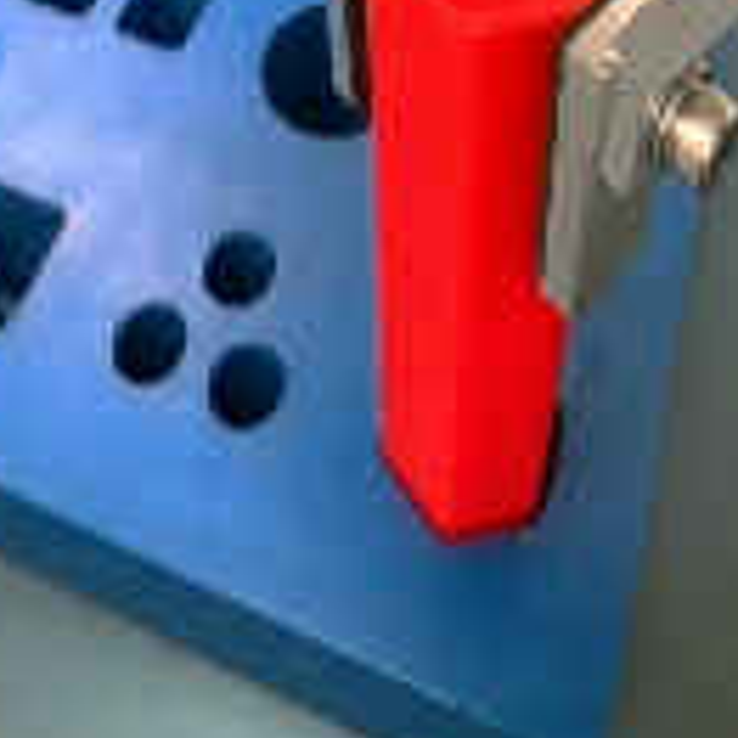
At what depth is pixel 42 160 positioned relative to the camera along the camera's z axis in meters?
0.246

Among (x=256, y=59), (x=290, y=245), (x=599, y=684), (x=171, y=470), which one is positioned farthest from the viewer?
(x=256, y=59)

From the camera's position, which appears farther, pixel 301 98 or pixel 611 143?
pixel 301 98

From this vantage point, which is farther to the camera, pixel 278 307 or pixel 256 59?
pixel 256 59

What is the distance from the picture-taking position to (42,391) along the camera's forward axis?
215mm

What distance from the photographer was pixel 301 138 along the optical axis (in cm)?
24.5

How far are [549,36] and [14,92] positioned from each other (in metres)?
0.191

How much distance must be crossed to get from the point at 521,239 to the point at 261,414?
11.5 cm

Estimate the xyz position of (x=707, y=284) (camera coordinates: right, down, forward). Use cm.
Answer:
(11.0, -2.1, 27.9)

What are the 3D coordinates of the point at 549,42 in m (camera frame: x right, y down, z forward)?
(0.024, -0.033, 0.116)

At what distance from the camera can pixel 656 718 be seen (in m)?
0.226

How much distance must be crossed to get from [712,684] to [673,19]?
167 mm

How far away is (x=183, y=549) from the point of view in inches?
7.80

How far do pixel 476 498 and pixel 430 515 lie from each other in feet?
0.043

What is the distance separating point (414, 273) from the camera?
14.9cm

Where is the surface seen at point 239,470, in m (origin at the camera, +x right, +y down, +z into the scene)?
(-0.029, 0.017, 0.204)

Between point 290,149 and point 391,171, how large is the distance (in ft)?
0.353

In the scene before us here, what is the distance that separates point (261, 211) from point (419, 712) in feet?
0.344

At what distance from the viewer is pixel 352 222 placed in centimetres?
23.2

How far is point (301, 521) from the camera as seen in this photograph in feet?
0.654

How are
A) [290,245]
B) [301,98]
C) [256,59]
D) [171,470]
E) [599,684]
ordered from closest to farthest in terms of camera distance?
[599,684]
[171,470]
[290,245]
[256,59]
[301,98]

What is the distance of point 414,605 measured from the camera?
19.1 centimetres

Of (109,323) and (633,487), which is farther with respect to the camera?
(109,323)
